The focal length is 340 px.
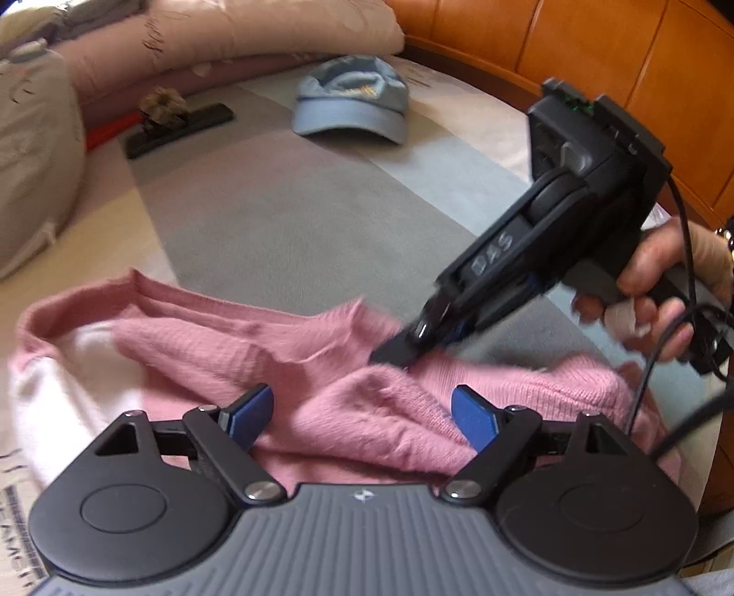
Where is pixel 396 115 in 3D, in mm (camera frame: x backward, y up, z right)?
(-416, 267, 45)

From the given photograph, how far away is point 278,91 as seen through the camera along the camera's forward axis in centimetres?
48.1

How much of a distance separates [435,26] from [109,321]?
3.020 ft

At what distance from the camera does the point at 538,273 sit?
0.526 feet

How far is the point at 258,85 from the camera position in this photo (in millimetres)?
497

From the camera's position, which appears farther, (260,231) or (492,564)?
(260,231)

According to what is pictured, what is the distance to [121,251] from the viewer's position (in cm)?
24.7

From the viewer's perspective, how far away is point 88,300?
0.19 meters

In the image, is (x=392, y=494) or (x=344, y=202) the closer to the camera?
(x=392, y=494)

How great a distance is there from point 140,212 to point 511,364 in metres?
0.36

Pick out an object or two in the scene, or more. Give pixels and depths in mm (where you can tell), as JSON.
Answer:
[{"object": "pink knit sweater", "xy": [349, 413]}, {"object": "blue cap", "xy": [353, 101], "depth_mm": 384}, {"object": "bed", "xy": [292, 219], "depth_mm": 288}]

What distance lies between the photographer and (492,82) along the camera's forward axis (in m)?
0.61

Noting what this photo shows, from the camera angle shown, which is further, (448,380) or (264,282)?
(264,282)

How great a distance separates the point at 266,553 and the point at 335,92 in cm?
48.1

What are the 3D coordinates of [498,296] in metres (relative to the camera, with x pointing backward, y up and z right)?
(-0.172, 0.007, 0.071)

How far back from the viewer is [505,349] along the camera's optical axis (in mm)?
234

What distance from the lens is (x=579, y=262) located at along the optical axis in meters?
0.16

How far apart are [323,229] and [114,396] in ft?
0.69
